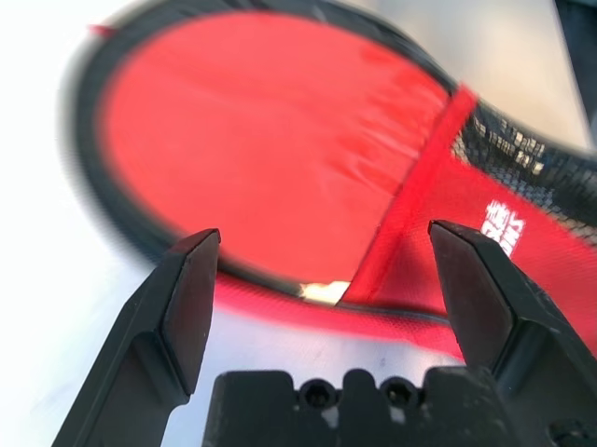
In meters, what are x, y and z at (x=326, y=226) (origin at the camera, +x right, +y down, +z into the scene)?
(0.011, 0.000, 0.143)

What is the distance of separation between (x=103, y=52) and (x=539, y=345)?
8.31 inches

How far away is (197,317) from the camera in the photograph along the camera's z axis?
0.100 m

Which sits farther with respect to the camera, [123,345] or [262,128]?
[262,128]

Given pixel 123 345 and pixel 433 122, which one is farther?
pixel 433 122

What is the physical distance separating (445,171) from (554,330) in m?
0.097

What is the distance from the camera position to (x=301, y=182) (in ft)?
0.497

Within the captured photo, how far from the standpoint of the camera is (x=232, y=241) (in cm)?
14.1

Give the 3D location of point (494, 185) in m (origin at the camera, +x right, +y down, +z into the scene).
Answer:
(0.083, -0.017, 0.155)

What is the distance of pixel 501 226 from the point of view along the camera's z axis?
0.147 m

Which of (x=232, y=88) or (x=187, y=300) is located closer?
(x=187, y=300)

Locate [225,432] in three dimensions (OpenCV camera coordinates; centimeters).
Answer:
(-1.1, 3.1, 5.5)

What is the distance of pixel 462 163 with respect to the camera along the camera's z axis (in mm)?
159

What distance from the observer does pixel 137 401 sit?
74 millimetres

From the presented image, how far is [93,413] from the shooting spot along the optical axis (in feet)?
0.201

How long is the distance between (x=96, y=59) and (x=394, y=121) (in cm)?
14.7

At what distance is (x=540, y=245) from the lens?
14.5 cm

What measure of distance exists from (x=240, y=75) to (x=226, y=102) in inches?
0.77

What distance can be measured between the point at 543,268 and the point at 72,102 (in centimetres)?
21.0

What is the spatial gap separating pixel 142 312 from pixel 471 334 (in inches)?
3.16

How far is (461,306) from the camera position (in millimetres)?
101
